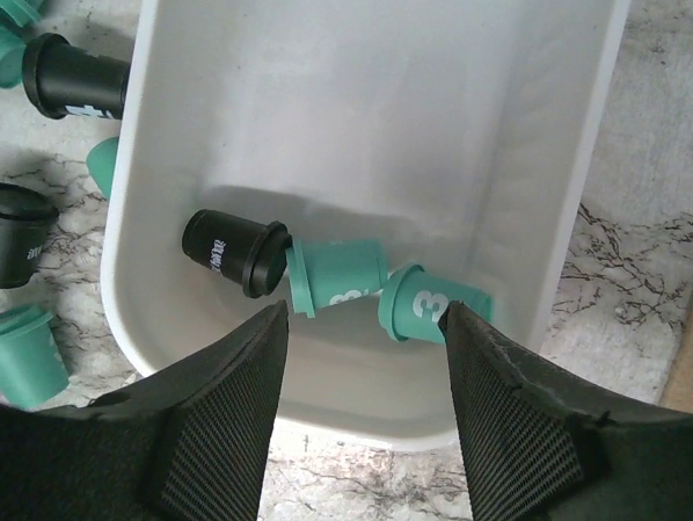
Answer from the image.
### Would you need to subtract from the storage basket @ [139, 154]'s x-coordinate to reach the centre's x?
No.

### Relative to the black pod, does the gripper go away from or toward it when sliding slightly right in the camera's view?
Away from.

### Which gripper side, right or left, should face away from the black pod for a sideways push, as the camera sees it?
Right.

